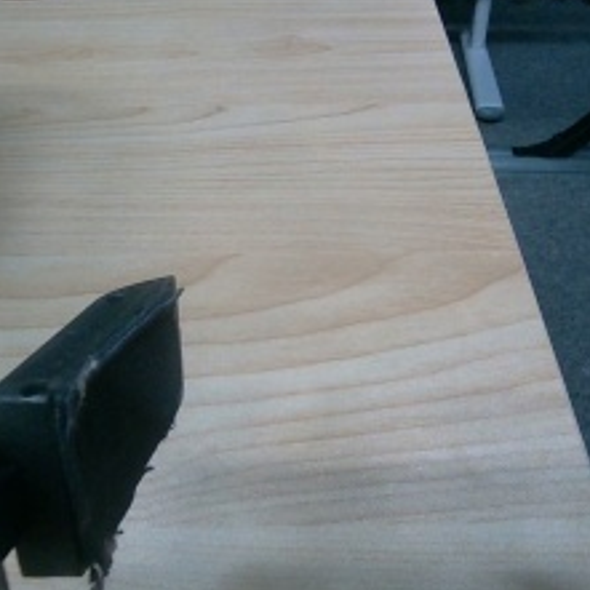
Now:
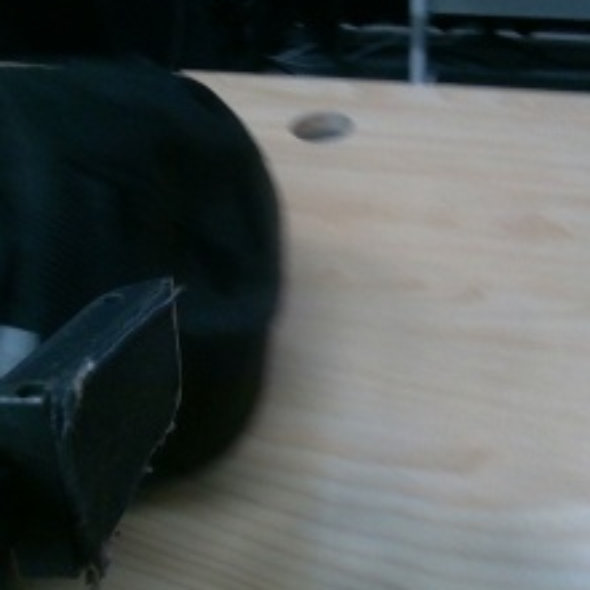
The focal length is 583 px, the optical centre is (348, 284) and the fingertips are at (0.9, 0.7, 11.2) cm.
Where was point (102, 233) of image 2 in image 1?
out of view
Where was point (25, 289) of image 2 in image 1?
out of view
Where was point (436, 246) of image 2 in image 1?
[170, 74]
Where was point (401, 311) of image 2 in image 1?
[118, 136]
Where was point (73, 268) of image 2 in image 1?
out of view
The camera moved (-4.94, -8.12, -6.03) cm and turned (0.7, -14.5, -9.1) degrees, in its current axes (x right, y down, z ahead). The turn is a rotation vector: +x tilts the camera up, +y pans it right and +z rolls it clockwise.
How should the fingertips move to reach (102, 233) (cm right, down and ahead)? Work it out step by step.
Same point in image 1: out of view, so can't triangulate
Estimated depth ≈ 18.2 cm
Right of the camera = (x − centre x) × depth / focal length = (102 − 348) × 18.2 / 583 = -7.7 cm
Down from the camera = (y − centre y) × depth / focal length = (233 − 284) × 18.2 / 583 = -1.6 cm
Offset = (right, down, depth) − fingertips = (-7.7, -1.6, 18.2) − (0.9, 0.7, 11.2) = (-8.6, -2.3, 7.0) cm
Would closing now pinch that exact spot? no
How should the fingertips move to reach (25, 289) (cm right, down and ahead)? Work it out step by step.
Same point in image 1: out of view, so can't triangulate
Estimated depth ≈ 17.1 cm
Right of the camera = (x − centre x) × depth / focal length = (25 − 348) × 17.1 / 583 = -9.5 cm
Down from the camera = (y − centre y) × depth / focal length = (289 − 284) × 17.1 / 583 = 0.1 cm
Offset = (right, down, depth) − fingertips = (-9.5, 0.1, 17.1) − (0.9, 0.7, 11.2) = (-10.4, -0.6, 5.9) cm
Would closing now pinch that exact spot? no
